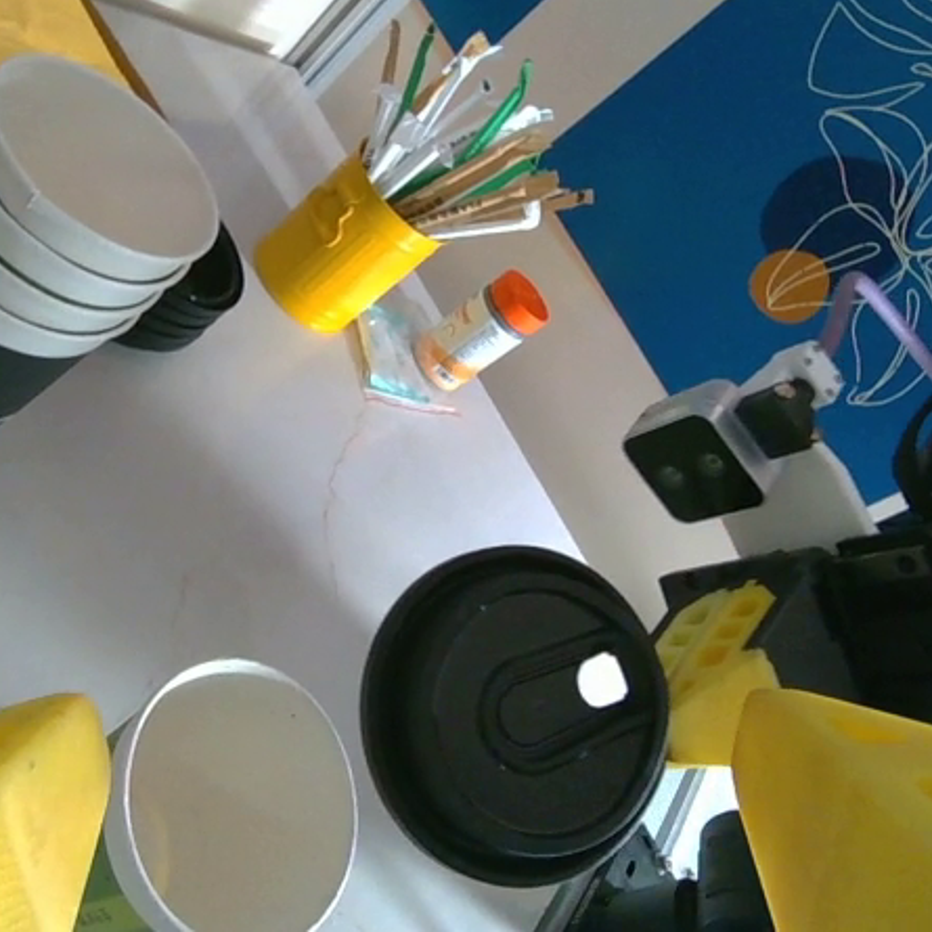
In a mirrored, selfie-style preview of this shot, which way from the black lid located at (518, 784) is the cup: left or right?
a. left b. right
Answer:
b.
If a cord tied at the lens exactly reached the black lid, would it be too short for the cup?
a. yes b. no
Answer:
a.
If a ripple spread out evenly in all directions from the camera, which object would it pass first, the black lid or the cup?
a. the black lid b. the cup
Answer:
a.
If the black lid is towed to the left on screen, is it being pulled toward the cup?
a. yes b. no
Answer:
a.
